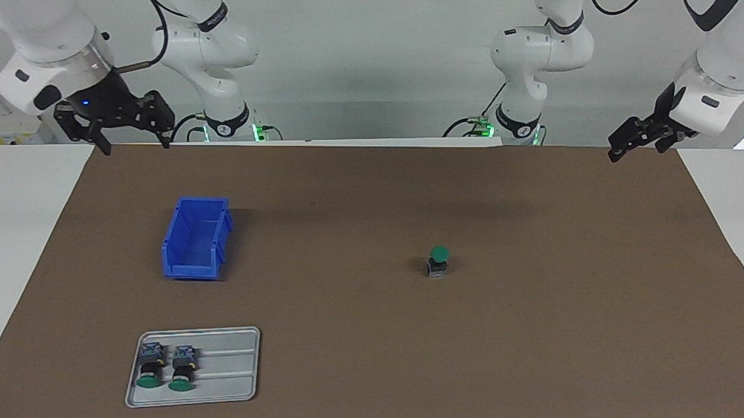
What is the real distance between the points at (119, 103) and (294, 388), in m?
0.56
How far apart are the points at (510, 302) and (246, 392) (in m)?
0.56
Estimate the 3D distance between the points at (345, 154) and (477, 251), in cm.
43.7
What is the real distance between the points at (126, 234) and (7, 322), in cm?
27.9
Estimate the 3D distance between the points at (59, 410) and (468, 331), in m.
0.78
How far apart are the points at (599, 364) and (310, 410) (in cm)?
56.4
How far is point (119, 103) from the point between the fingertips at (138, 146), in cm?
12.5
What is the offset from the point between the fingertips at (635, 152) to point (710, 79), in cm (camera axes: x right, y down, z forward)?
-2.8, -5.5, -21.4
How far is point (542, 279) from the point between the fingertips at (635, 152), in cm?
33.1
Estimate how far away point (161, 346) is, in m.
0.89
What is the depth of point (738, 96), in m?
0.58
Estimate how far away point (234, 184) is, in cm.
115.8
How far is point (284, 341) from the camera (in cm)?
91.7
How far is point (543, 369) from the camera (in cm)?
89.1
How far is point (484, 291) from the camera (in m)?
0.99
